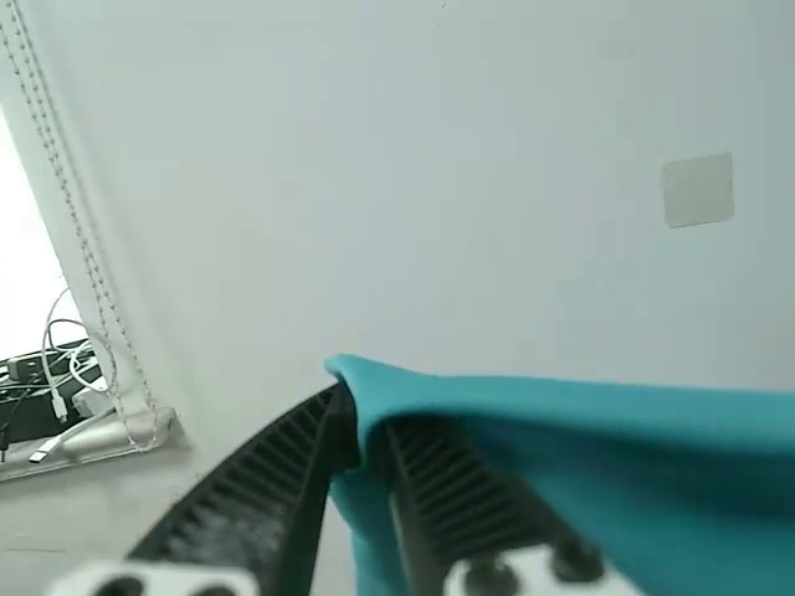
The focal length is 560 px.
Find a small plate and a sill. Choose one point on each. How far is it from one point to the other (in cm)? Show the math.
Small plate: pixel (696, 188), depth ≈ 52.7 cm
Sill: pixel (104, 441), depth ≈ 60.9 cm
Offset across the image ≈ 64.9 cm
Depth offset = 60.9 - 52.7 = 8.2 cm
Total distance = sqrt(offset across the image^2 + depth offset^2) = sqrt(64.9^2 + 8.2^2) = 65.4 cm
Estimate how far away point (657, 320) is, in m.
0.56
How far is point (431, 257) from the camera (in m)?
0.55
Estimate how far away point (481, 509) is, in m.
0.09
